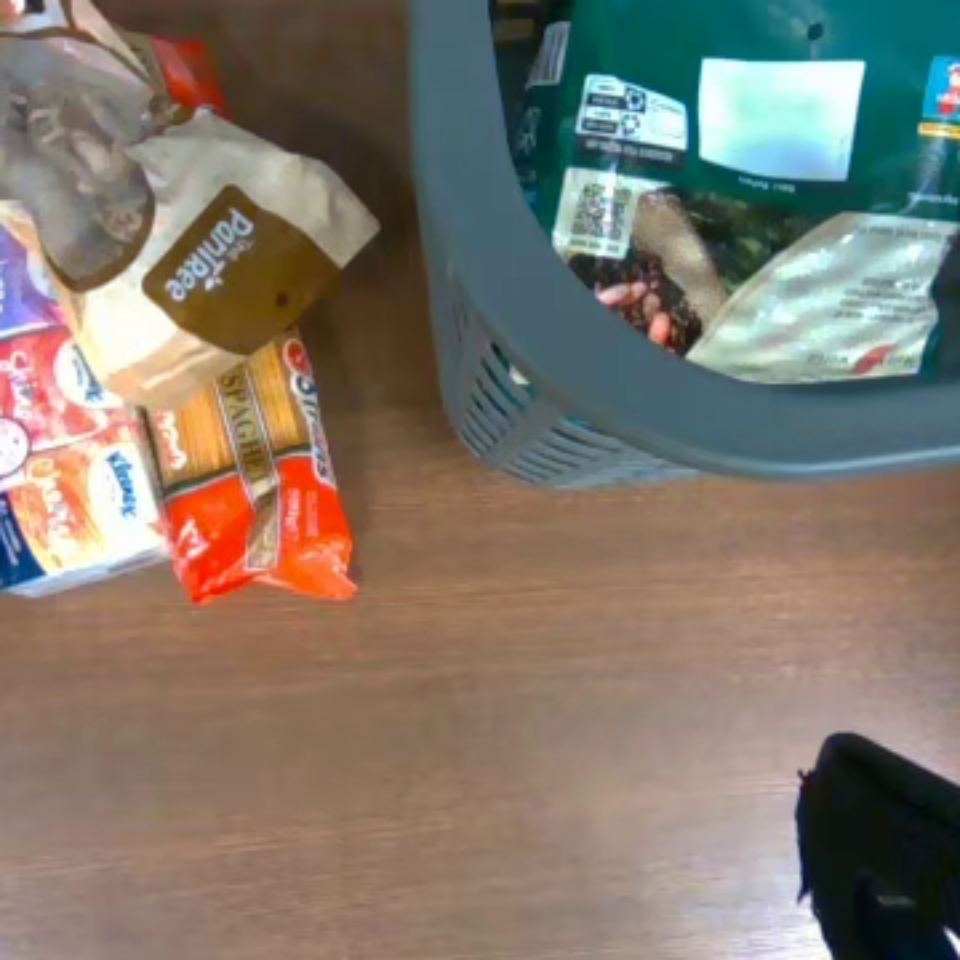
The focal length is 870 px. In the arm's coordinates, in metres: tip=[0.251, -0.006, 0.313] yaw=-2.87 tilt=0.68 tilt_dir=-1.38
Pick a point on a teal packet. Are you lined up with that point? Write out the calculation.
Teal packet: pixel (761, 137)
Spot straight below the gripper: (339, 699)
Offset right in the picture ≈ 0.160 m
Offset up in the picture ≈ 0.220 m
Picture right, in the arm's axes = (cos(yaw), sin(yaw)) = (cos(-2.87), sin(-2.87)) = (-0.963, -0.268)
Picture up, in the arm's axes = (-sin(yaw), cos(yaw)) = (0.268, -0.963)
Move = offset right × picture right + offset up × picture up = 0.160 × (-0.963, -0.268) + 0.220 × (0.268, -0.963) = (-0.095, -0.255) m
Target = tip + move = (0.251, -0.006) + (-0.095, -0.255) = (0.156, -0.261) m
Distance to move = √((-0.095)² + (-0.255)²) = 0.272 m
Lined up (within 0.02 m)? 0.272 ≥ 0.02, so no
